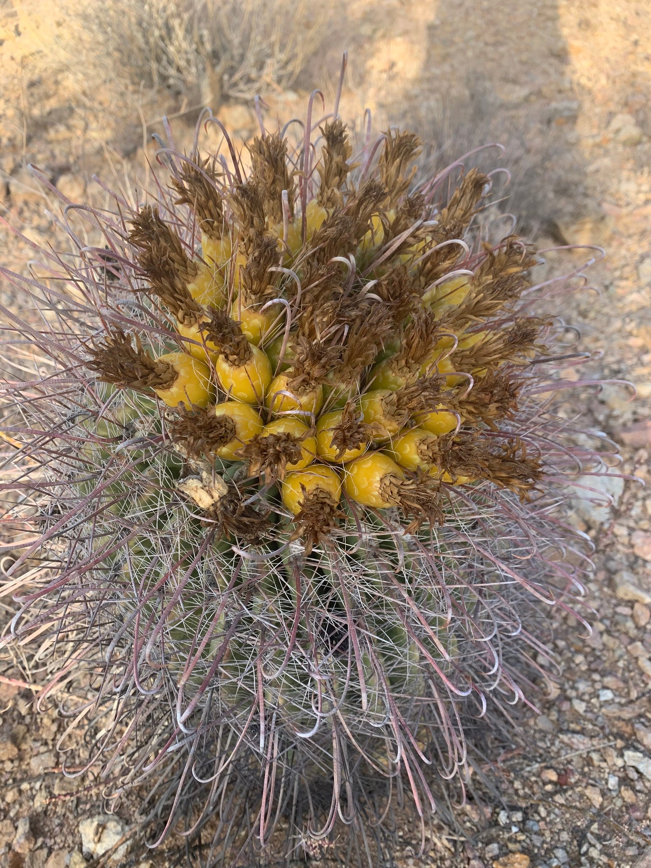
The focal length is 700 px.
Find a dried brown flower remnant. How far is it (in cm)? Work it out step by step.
Position in the image: (129, 363)
Opposite edges: (88, 348), (173, 382)
Size in the image = √((173 - 88)² + (382 - 348)²) = 92 px
Physical size ≈ 4.5 cm
Distance = focal length · physical size / size in the image = 700 · 4.5 / 92 = 34.2 cm
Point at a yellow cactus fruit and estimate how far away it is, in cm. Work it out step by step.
Position in the image: (372, 480)
Opposite edges: (343, 474), (396, 485)
Size in the image = √((396 - 343)² + (485 - 474)²) = 54 px
Physical size ≈ 2.8 cm
Distance = focal length · physical size / size in the image = 700 · 2.8 / 54 = 36.3 cm
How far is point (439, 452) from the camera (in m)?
0.358
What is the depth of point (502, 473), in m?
0.358
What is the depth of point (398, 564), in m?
0.378
